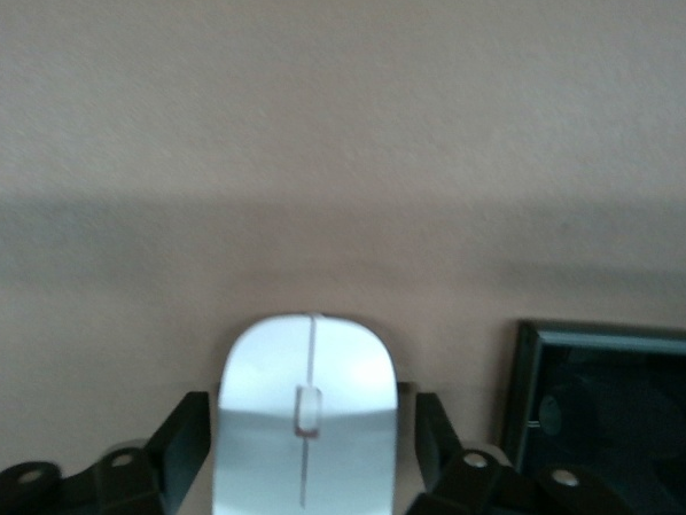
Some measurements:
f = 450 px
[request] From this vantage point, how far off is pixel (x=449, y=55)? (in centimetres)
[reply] 13.8 cm.
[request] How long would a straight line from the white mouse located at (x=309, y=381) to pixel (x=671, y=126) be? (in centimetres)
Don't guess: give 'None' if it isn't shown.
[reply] 13.9 cm.
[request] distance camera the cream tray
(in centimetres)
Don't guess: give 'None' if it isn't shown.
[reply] None
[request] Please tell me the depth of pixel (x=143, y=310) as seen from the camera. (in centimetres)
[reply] 15.0 cm.
